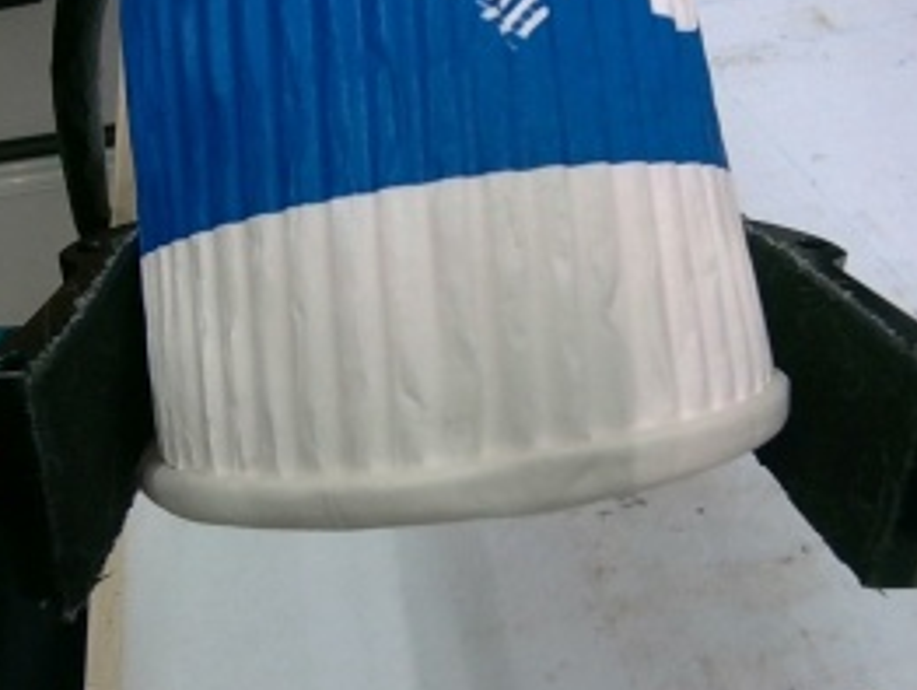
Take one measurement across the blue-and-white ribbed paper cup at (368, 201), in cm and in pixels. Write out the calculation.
Actual span ≈ 6.5 cm
Edge pixels: (143, 212), (730, 185)
Apparent span = √((730 - 143)² + (212 - 185)²) = 588 px
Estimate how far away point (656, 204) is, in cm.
7.6
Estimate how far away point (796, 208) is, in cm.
32.3
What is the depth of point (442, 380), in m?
0.07
